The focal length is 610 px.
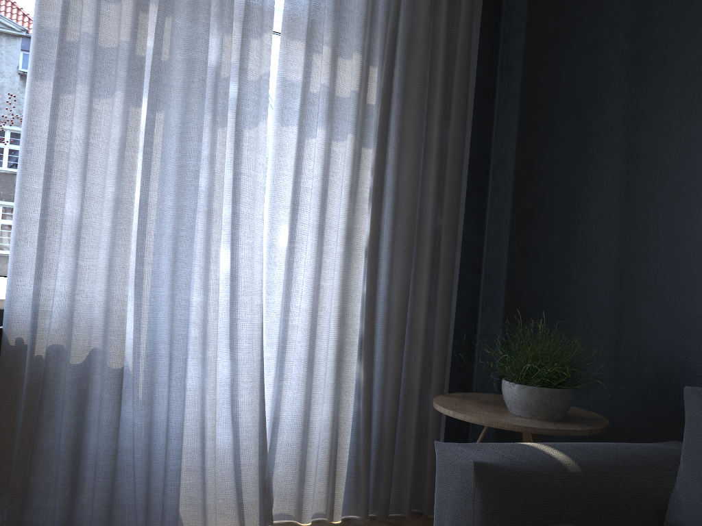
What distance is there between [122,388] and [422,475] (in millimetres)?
1369

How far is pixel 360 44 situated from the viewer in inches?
103

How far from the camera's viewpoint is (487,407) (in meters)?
2.10

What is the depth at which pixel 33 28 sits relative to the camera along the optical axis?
84.5 inches

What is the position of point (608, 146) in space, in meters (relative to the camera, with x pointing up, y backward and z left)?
(0.49, -2.36, -1.00)

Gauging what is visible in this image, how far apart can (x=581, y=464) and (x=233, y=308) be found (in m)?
1.34

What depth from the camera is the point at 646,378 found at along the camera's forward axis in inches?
82.7

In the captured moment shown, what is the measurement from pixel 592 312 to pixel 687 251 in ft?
1.50

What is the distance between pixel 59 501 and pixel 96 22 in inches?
67.1

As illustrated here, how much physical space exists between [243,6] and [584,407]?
207cm

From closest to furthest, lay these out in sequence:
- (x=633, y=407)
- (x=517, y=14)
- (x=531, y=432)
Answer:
(x=531, y=432) < (x=633, y=407) < (x=517, y=14)

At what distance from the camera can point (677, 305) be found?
201 centimetres

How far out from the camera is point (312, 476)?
2.49 metres

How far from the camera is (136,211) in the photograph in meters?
2.26

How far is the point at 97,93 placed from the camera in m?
2.17

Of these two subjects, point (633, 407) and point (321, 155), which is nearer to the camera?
point (633, 407)

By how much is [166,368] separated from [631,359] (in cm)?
170

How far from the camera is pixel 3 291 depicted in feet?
7.97

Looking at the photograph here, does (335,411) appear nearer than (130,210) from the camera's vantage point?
No

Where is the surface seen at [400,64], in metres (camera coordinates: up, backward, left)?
(0.92, -2.68, -0.22)

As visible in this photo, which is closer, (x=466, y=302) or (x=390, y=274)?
(x=390, y=274)

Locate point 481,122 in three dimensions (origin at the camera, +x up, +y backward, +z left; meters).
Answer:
(0.76, -3.05, -0.66)

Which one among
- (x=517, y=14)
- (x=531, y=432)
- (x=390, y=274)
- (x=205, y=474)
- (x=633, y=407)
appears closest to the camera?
(x=531, y=432)
